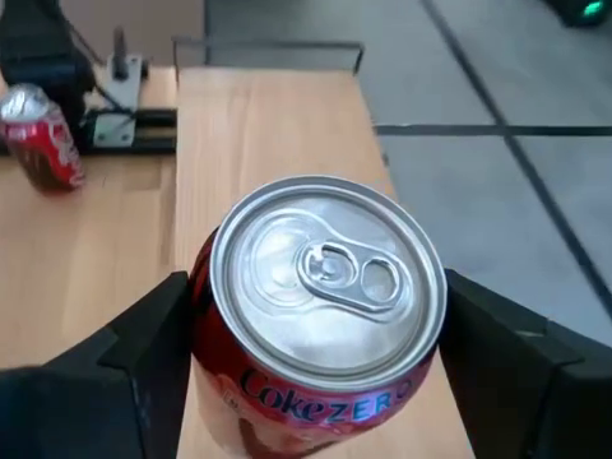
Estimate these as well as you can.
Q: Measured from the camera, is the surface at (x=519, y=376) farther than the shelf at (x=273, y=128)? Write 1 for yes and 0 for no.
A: 0
